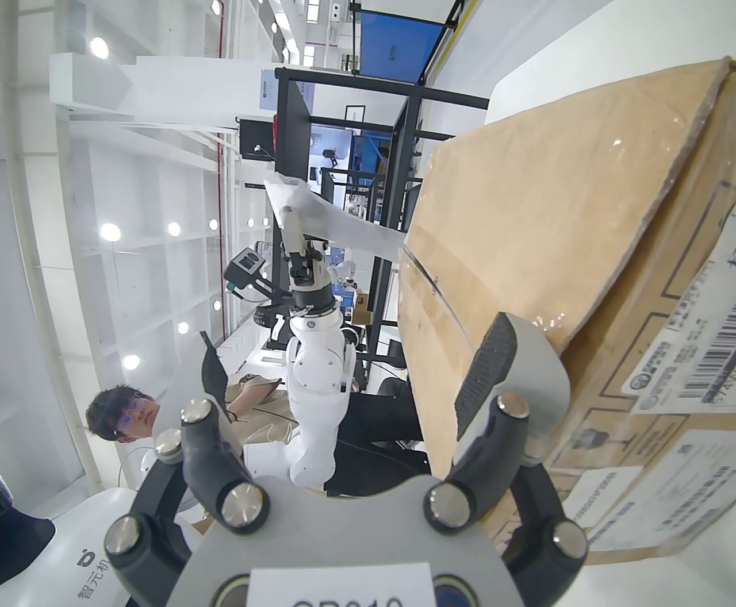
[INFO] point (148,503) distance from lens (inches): 2.6
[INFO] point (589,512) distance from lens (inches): 5.1
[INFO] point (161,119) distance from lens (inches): 126.4
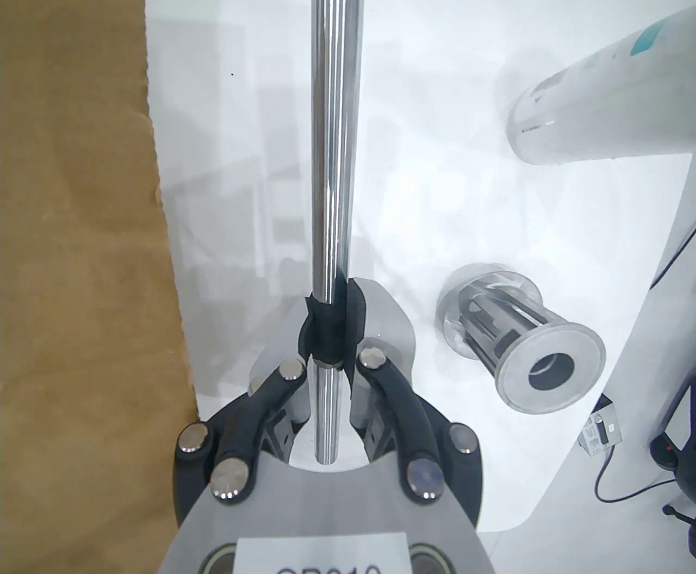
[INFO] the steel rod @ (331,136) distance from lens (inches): 3.4
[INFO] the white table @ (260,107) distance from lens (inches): 5.3
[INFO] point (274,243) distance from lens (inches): 6.3
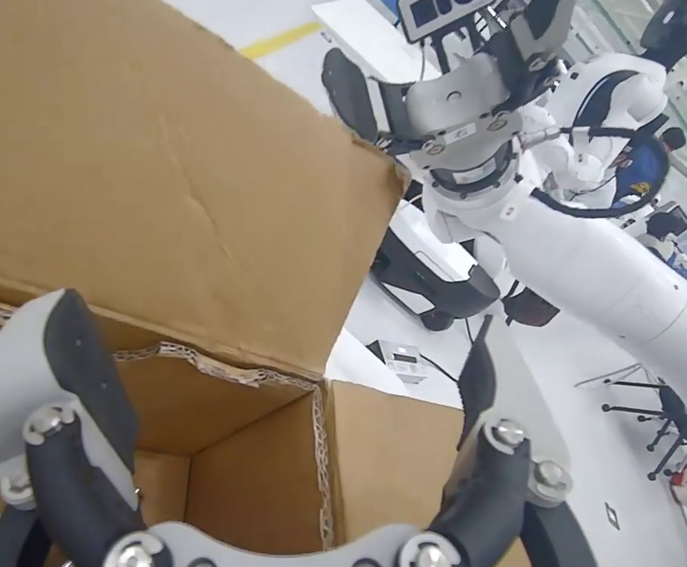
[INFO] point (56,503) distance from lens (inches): 2.3
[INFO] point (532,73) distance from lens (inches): 8.8
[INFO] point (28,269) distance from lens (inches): 5.1
